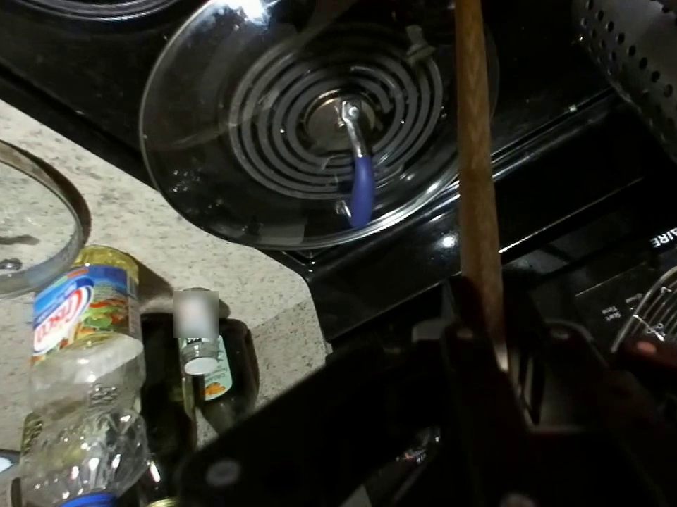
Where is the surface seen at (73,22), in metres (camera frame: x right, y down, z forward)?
(-0.163, -0.144, 0.340)

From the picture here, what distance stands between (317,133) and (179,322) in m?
0.341

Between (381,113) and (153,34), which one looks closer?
(153,34)

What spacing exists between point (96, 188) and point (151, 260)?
0.128 meters

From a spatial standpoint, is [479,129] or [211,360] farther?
[211,360]

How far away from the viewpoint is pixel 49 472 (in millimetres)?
462

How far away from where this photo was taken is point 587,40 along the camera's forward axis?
1.316 ft

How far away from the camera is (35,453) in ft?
1.582

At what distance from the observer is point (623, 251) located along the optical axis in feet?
1.470

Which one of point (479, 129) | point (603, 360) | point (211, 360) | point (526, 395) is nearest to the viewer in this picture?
point (603, 360)

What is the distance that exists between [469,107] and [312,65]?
0.832 feet

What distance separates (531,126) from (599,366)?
0.471 m

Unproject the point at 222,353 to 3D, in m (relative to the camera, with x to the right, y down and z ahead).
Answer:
(-0.158, 0.137, 0.729)

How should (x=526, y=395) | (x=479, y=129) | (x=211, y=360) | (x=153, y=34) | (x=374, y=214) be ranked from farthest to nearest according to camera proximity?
(x=211, y=360) → (x=374, y=214) → (x=153, y=34) → (x=479, y=129) → (x=526, y=395)

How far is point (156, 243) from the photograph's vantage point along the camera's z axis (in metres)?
0.600

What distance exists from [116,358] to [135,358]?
0.018 metres

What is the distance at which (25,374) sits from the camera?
0.758m

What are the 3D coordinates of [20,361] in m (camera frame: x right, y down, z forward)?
(-0.418, 0.143, 0.727)

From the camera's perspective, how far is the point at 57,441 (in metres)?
0.479

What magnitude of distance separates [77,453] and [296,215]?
0.931ft

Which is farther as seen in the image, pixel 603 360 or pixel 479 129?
pixel 479 129

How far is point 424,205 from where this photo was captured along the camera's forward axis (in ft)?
1.843

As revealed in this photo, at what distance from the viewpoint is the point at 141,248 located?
1.971 ft
